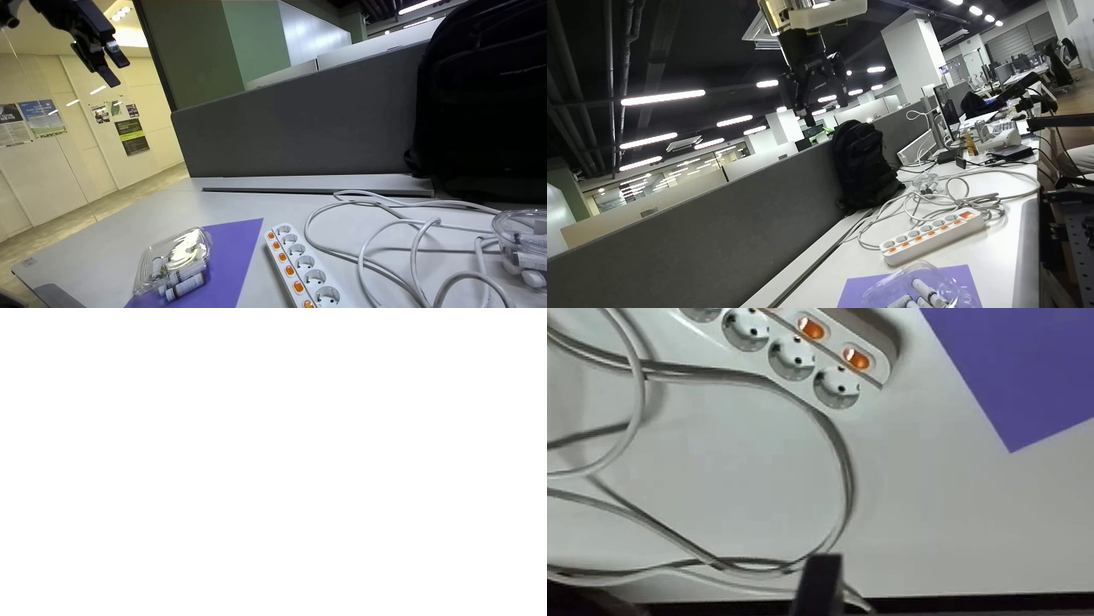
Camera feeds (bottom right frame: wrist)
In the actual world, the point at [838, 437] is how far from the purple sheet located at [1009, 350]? 17.7 cm
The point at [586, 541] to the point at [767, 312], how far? 37.0 cm
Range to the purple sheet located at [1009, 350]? 61.7 cm
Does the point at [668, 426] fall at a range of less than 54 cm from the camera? no
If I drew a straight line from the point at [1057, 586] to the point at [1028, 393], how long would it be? 22.0 cm
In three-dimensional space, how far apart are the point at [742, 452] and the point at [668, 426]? 7.3 cm
